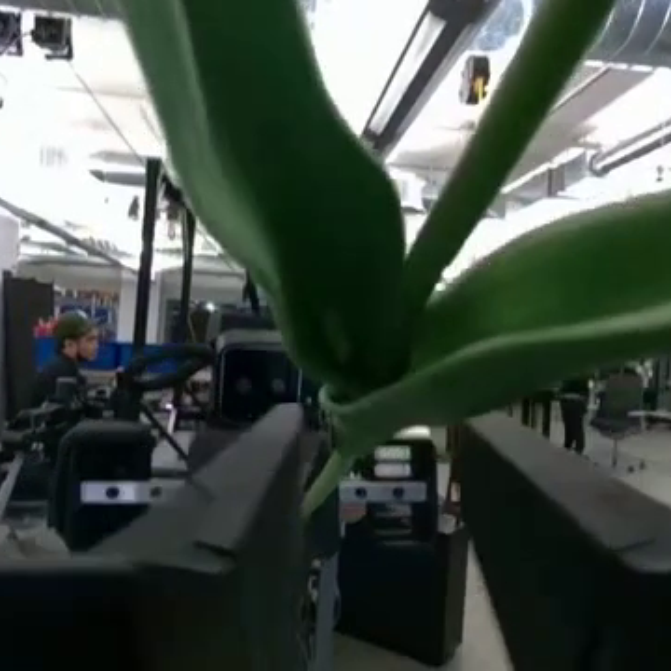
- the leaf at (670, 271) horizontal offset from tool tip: 0.029 metres to the right
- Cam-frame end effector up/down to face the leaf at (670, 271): up
